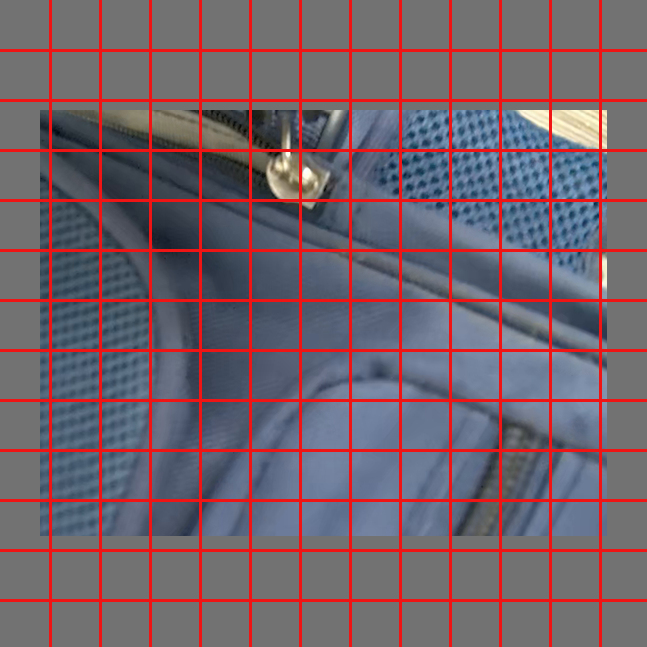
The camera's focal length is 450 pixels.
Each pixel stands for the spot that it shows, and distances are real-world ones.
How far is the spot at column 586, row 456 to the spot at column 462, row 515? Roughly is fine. 2 centimetres.
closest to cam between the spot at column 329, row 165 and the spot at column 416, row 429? The spot at column 416, row 429.
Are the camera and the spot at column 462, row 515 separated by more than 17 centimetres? No.
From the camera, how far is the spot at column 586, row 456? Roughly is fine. 8 centimetres.
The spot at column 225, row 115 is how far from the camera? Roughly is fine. 10 centimetres.
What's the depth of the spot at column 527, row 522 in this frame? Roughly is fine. 7 centimetres.
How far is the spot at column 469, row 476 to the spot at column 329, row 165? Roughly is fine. 7 centimetres.
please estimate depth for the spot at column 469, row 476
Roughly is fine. 8 centimetres.
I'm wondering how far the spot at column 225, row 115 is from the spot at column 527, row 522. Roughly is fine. 10 centimetres.
